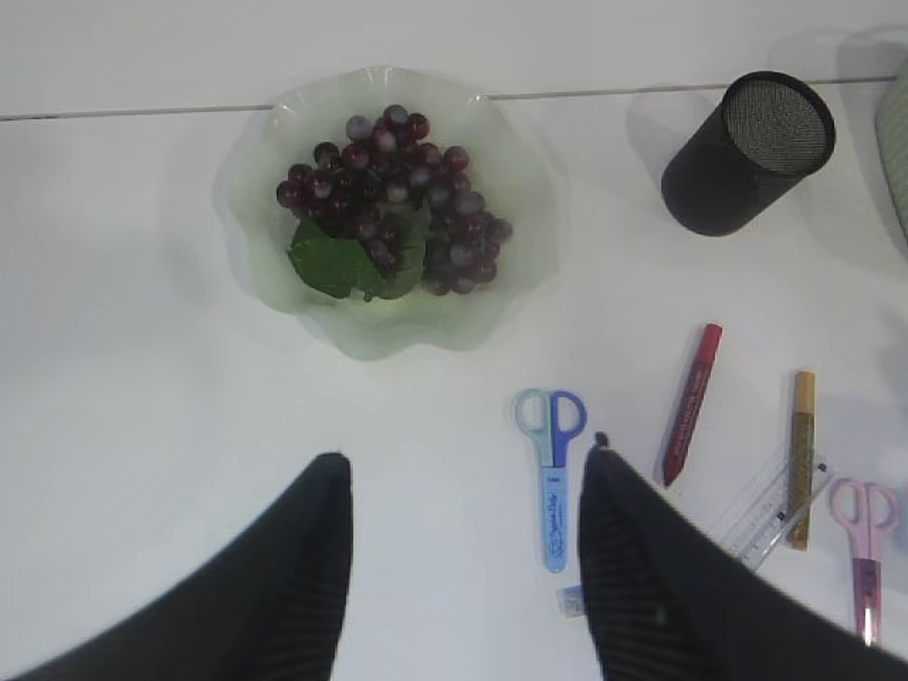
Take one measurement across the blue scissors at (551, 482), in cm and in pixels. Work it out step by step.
Physical span ≈ 12.0 cm
Edges: (551, 393), (551, 571)
Span in the image = 571 − 393 = 178 px
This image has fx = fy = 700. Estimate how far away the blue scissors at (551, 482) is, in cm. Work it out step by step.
Depth = focal length × physical span ÷ span in the image = 700 × 12.0 ÷ 178 = 47.2 cm
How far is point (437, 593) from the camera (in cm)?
45.9
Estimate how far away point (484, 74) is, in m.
0.579
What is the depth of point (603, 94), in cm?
59.0
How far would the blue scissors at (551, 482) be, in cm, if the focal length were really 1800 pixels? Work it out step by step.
Depth = focal length × physical span ÷ span in the image = 1800 × 12.0 ÷ 178 = 121.3 cm
